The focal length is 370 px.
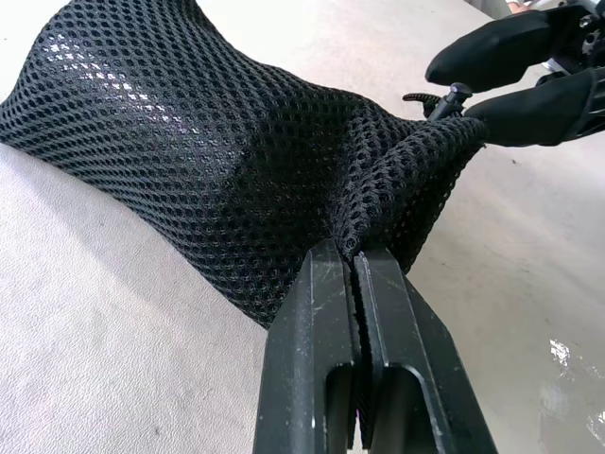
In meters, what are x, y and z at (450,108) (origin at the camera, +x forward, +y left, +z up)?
(0.132, -0.053, 0.043)

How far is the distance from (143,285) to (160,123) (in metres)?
0.052

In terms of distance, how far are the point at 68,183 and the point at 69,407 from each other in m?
0.081

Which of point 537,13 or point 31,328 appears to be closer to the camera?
point 31,328

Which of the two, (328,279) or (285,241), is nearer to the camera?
(328,279)

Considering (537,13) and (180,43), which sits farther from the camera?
(537,13)

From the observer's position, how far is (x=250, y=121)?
105mm

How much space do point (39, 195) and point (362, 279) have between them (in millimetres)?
121

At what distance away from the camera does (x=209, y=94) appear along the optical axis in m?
0.113

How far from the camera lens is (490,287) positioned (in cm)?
18.2

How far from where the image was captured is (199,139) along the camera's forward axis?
0.353ft

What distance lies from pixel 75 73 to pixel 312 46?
0.189 metres

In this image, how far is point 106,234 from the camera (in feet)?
0.421

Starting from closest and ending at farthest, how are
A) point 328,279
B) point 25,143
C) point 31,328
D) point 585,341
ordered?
point 328,279
point 31,328
point 25,143
point 585,341

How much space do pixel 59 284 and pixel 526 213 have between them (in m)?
0.256

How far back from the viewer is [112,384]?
0.329ft

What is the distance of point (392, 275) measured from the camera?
0.239ft

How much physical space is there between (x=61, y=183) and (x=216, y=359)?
8.8cm

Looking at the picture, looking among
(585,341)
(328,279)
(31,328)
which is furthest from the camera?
(585,341)

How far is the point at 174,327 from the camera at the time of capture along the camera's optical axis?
0.377 feet

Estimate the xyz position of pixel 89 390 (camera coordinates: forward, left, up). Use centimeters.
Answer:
(9.8, 5.7, -4.3)

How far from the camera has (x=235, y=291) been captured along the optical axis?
0.110 m

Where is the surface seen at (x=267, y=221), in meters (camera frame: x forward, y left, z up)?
(0.104, 0.010, 0.002)
